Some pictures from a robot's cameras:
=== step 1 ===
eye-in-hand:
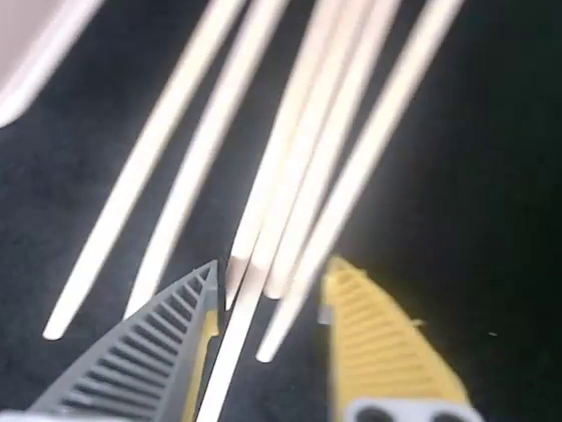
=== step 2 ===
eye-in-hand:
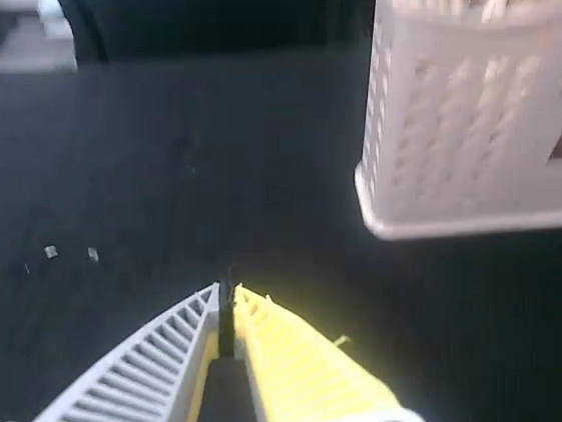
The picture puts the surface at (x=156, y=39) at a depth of 62 cm.
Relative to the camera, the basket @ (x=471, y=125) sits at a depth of 24 cm.
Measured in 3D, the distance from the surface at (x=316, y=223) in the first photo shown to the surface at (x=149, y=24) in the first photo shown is 7 cm.
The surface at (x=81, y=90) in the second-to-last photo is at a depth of 13 cm.
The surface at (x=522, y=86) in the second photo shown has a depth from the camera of 22 cm.
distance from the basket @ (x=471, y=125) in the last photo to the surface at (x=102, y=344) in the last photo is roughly 25 cm
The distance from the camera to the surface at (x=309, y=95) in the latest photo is 42 cm.
